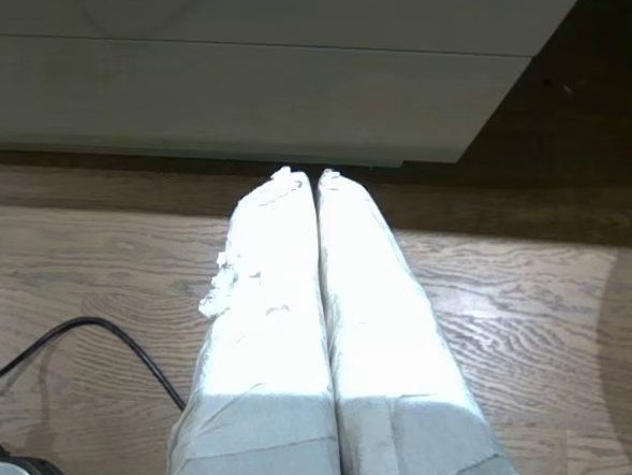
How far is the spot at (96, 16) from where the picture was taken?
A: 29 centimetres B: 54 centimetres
B: 54 centimetres
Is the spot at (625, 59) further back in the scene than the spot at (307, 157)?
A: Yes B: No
A: Yes
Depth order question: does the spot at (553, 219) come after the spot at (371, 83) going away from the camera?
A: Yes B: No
A: Yes
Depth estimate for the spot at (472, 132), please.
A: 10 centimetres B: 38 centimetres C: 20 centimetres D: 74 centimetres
D: 74 centimetres
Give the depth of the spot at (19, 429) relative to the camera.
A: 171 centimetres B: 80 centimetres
B: 80 centimetres
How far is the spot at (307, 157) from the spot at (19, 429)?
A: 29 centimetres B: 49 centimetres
B: 49 centimetres
